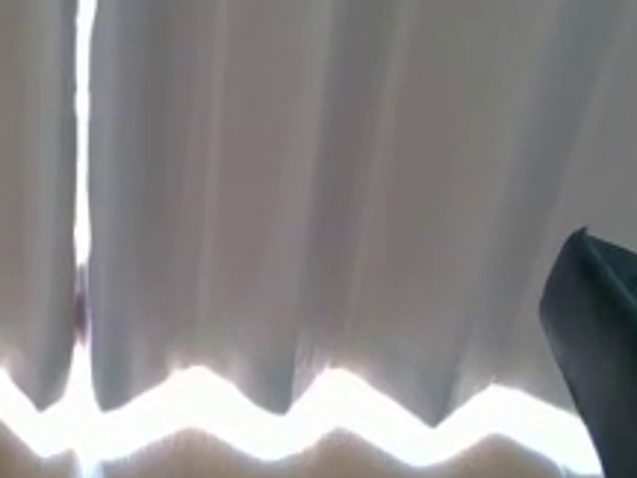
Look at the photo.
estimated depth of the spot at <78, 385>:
103.1 cm
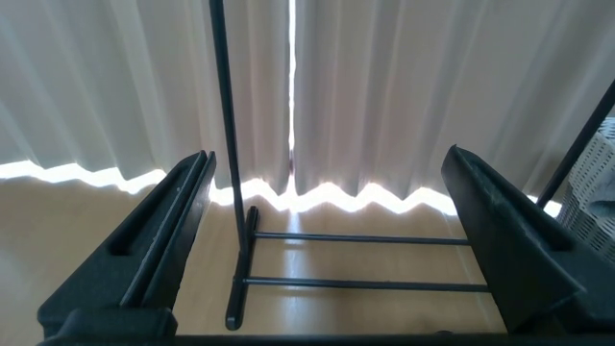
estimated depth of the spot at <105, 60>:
90.0 cm
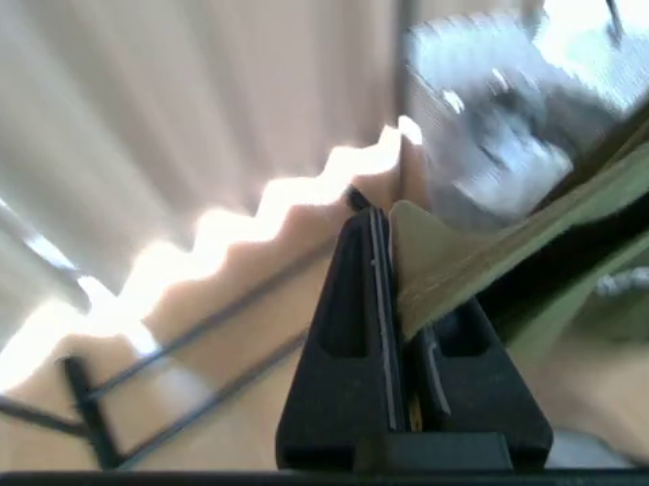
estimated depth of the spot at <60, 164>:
76.6 cm
